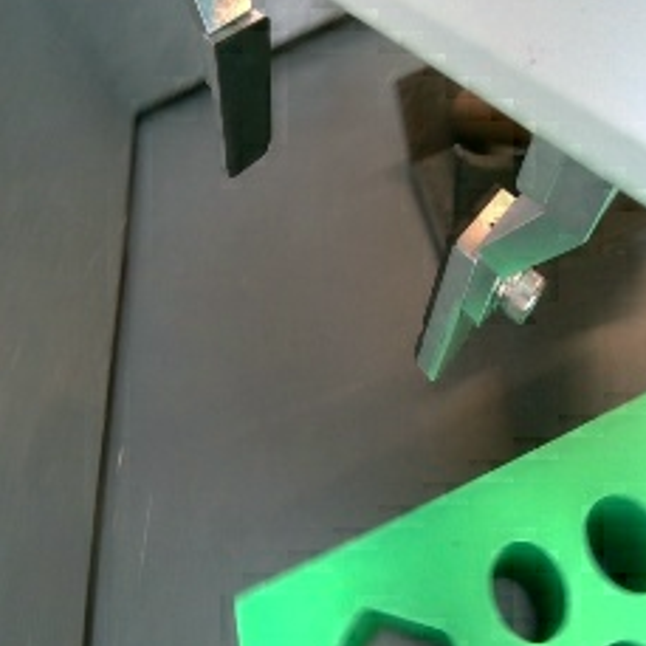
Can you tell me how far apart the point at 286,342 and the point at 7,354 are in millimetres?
154

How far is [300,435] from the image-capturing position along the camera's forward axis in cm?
23.0

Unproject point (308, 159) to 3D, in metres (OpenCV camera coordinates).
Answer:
(-0.010, -0.088, 0.316)

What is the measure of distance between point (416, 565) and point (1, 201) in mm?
288

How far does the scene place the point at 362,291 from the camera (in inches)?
10.19

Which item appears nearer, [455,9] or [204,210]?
[455,9]

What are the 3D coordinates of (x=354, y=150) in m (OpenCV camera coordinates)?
(0.021, -0.090, 0.309)

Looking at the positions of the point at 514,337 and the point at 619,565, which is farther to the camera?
the point at 514,337

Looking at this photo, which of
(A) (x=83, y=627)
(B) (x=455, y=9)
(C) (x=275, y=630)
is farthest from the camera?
(A) (x=83, y=627)

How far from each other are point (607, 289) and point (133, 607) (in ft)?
0.87

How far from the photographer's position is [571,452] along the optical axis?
152 mm

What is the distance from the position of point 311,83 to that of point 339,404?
0.701 feet

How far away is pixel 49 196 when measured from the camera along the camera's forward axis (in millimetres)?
291

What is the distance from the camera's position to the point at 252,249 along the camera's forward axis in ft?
0.96

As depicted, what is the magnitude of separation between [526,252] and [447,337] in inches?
1.15

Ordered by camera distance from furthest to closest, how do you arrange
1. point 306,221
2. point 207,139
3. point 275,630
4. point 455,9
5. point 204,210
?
point 207,139, point 204,210, point 306,221, point 275,630, point 455,9

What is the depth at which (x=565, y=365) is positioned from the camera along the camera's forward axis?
0.708ft

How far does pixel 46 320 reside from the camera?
0.26m

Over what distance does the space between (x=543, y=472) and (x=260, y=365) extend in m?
0.15

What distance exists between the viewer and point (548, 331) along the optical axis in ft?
0.74

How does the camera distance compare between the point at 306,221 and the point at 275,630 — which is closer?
the point at 275,630

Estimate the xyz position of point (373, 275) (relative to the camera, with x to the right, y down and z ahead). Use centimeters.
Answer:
(3.0, -2.1, 26.2)

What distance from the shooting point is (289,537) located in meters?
0.21
